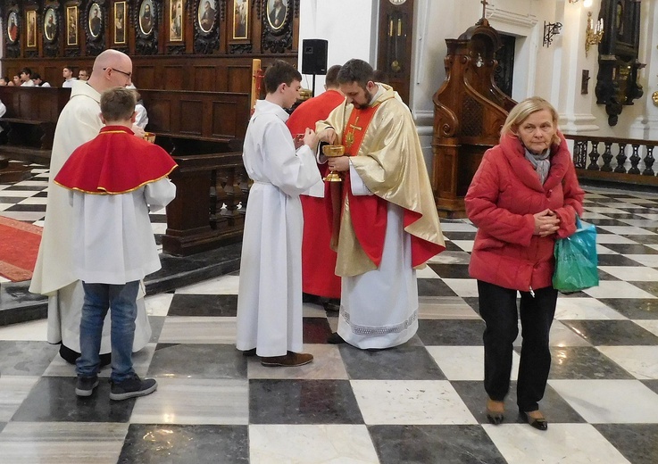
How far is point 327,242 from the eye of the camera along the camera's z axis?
5.04m

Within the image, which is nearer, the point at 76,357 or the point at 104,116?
the point at 104,116

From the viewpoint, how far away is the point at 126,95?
3240 mm

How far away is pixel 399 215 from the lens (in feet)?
14.0

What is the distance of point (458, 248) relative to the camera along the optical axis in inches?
288

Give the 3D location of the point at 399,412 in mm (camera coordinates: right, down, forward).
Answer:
(323, 827, 3418)

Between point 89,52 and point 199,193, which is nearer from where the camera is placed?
point 199,193

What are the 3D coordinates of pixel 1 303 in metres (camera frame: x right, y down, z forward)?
(-2.01, 0.44, 4.57)

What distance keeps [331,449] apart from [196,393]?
0.83 m

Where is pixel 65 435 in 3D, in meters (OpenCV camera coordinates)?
(-1.08, 0.83, 3.06)

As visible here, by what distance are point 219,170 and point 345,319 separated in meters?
2.68

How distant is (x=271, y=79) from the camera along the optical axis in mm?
3758

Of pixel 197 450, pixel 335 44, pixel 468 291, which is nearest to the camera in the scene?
pixel 197 450

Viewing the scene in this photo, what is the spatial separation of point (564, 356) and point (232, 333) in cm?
195

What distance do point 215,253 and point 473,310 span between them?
2228 mm

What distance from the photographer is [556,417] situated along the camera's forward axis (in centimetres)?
343

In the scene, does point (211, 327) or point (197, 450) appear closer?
point (197, 450)

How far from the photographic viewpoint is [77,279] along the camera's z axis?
11.8ft

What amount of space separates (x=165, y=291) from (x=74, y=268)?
1929 millimetres

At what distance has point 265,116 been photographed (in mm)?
3711

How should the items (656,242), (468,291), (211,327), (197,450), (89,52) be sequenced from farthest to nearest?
(89,52), (656,242), (468,291), (211,327), (197,450)

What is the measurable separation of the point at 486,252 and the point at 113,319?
168 cm

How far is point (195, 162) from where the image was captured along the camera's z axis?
20.1ft
